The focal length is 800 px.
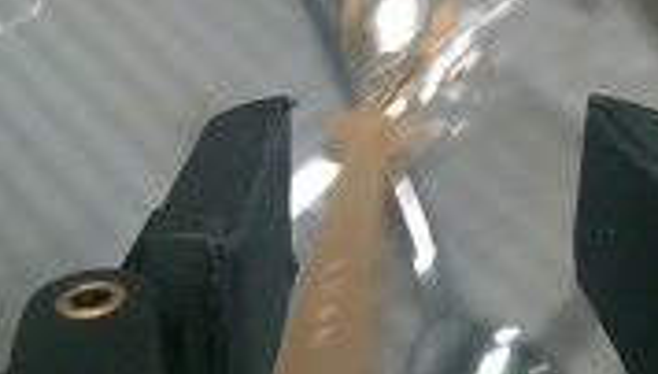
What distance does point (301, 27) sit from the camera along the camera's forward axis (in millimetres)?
226

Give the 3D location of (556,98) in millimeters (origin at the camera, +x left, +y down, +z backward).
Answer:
(-64, -25, -220)

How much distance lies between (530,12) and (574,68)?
0.071 ft

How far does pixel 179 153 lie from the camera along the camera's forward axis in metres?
0.21

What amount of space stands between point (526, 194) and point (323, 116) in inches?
2.25

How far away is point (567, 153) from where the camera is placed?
0.696 ft

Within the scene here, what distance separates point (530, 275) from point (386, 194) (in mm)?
41

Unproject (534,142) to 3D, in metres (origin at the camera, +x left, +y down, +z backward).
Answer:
(-0.055, -0.012, -0.213)

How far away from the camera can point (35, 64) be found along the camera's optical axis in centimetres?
21.8

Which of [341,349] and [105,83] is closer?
[341,349]

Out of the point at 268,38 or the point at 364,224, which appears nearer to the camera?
the point at 364,224

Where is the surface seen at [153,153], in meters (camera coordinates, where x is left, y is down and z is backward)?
(0.045, -0.009, -0.209)

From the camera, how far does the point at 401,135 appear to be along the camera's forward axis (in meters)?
0.21

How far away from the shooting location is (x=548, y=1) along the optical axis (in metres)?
0.23

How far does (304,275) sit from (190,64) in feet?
0.22

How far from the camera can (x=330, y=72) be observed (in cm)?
22.0

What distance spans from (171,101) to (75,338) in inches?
6.13

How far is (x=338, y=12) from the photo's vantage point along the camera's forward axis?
8.98 inches

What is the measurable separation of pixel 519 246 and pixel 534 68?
0.178 feet

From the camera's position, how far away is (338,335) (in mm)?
191
